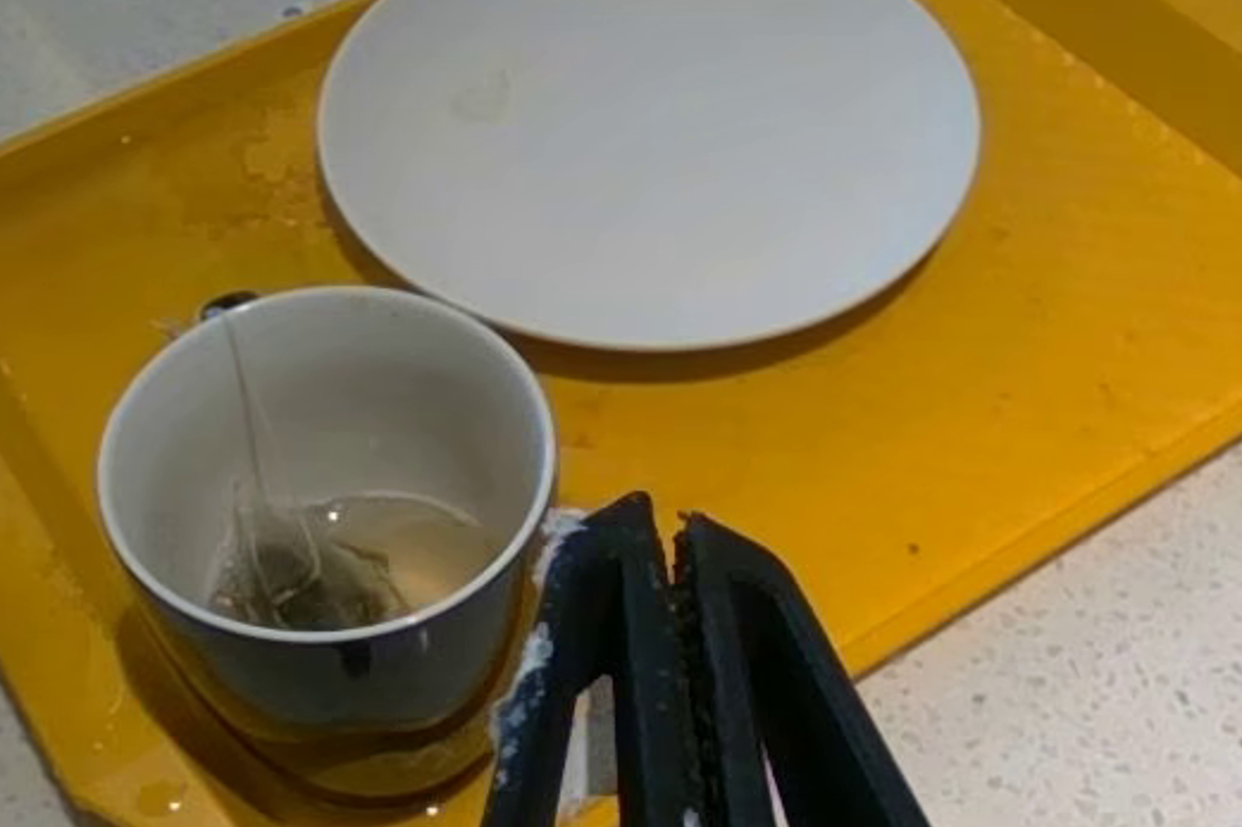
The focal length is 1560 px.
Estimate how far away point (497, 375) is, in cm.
31.7
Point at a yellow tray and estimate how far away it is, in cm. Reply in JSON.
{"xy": [1183, 260], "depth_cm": 46.4}
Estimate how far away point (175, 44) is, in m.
0.525
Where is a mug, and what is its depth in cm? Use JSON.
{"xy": [399, 396], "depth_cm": 33.9}
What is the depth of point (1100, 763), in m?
0.375
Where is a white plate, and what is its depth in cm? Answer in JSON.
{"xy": [644, 98], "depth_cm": 49.4}
